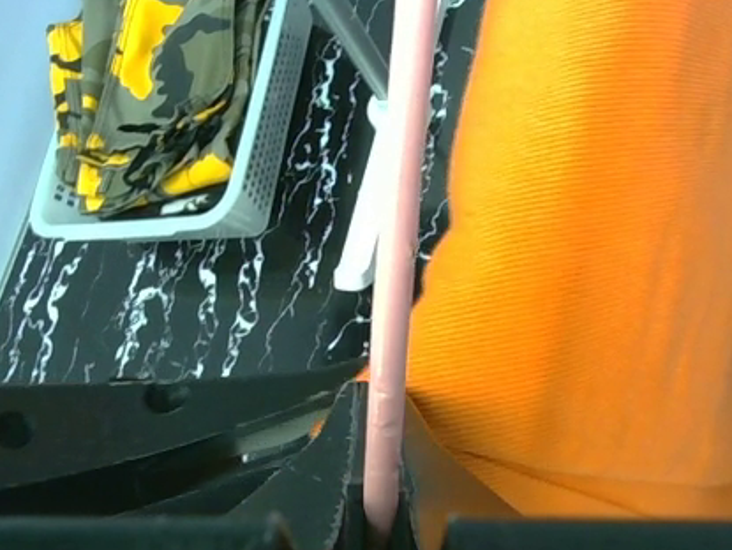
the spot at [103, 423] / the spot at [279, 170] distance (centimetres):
60.5
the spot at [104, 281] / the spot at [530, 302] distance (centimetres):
71.8
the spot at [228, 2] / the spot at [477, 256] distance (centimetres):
57.1
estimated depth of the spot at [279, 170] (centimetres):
73.2
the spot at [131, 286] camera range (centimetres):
76.7
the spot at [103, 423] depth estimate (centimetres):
14.4
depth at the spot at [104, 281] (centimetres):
78.8
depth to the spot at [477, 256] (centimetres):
15.7
